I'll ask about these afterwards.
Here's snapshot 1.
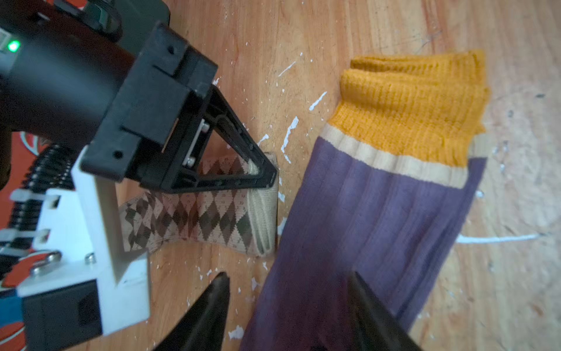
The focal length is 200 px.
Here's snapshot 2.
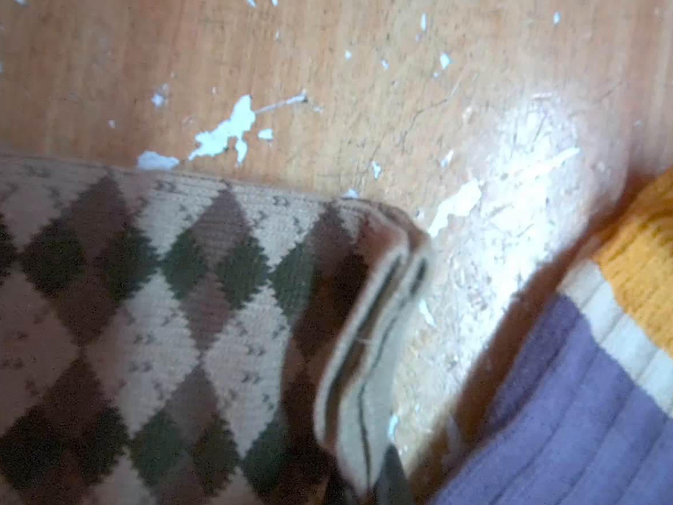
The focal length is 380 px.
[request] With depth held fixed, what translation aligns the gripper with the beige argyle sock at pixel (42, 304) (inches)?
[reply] left 2.8 in, up 1.5 in
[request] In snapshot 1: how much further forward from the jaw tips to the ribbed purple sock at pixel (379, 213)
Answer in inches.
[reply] about 1.3 in
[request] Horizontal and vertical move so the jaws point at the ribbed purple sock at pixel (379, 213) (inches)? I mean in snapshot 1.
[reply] right 2.3 in, up 0.5 in
